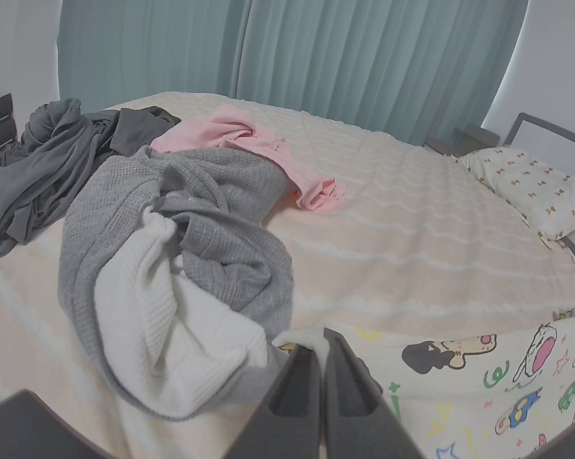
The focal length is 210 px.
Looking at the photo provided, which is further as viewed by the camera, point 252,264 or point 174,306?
point 252,264

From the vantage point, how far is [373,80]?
3.373 ft

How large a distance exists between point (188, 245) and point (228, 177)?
9.2 cm

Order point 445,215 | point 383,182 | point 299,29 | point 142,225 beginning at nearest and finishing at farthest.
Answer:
1. point 142,225
2. point 445,215
3. point 383,182
4. point 299,29

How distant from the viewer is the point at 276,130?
1.987 feet

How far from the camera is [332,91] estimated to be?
1.11m

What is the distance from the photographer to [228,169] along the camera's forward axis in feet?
0.70

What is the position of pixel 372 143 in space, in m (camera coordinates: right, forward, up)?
(0.310, 0.716, 0.322)

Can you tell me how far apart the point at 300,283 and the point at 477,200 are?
2.111 ft

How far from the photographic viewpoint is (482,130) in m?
0.97

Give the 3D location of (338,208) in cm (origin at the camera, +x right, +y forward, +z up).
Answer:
(7.7, 31.6, 3.2)

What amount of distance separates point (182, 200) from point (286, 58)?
126.7cm

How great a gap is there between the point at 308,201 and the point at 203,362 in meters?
0.23

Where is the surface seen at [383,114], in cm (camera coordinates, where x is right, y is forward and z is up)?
(58.4, 115.2, 72.8)

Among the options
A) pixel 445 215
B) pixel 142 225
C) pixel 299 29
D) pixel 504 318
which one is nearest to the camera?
pixel 142 225

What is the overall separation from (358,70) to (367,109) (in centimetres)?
24.5

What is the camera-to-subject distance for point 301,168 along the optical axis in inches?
11.44

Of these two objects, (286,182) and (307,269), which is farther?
(286,182)

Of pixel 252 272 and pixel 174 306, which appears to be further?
pixel 252 272

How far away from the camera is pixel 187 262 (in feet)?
0.48

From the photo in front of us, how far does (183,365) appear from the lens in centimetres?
9.7

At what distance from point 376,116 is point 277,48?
721 millimetres

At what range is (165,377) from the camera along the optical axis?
92mm
